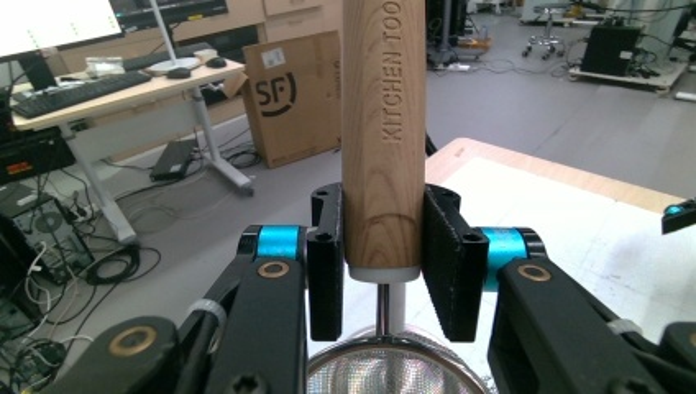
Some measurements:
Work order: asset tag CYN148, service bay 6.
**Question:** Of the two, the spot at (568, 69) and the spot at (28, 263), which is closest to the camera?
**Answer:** The spot at (28, 263)

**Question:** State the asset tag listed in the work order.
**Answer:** CYN148

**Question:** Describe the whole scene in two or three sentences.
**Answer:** A black gripper with bright blue accents holds a wooden-handled mesh strainer upright in front of a white-topped table. Behind it is a workspace with a grey floor, a desk with a keyboard and monitor, and a large cardboard box leaning nearby. Tangled cables and electronic equipment are scattered around the floor.

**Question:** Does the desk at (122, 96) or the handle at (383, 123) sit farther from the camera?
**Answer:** The desk

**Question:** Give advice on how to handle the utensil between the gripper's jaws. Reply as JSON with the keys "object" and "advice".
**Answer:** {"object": "mesh strainer with a wooden handle", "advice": "Hold it firmly by the wooden handle and avoid pressing on the mesh, which could dent or bend."}

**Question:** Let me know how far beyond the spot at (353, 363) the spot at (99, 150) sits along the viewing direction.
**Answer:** Approx. 1.51 m

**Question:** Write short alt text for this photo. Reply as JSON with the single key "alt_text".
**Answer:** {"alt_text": "A black robotic gripper holds a kitchen tool by its handle above a white-topped table in a cluttered lab."}

